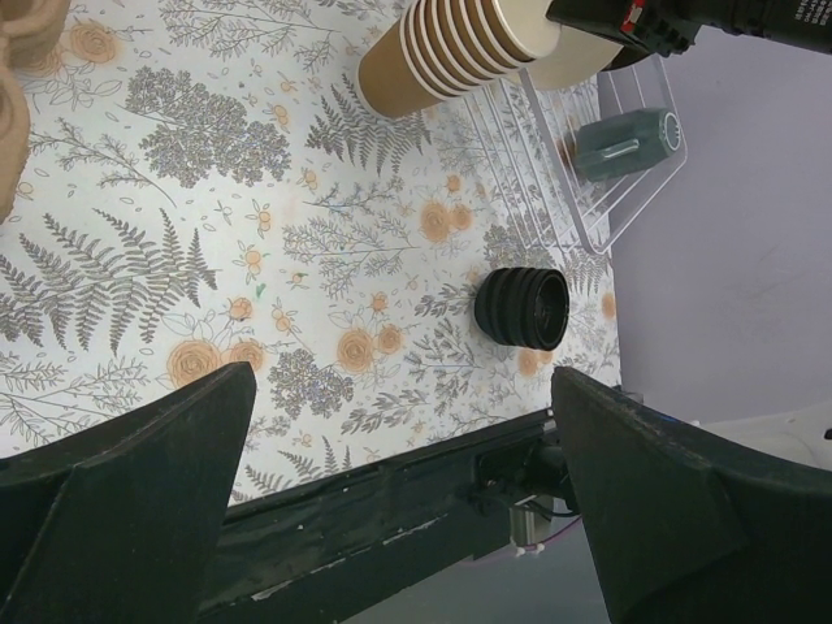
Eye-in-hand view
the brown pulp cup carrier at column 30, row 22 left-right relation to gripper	Left.
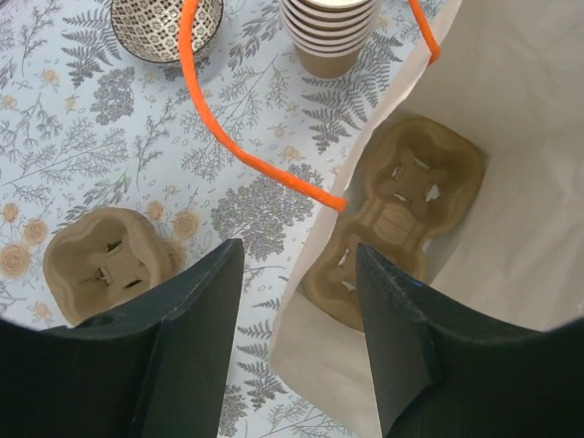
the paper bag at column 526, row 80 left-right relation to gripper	Right.
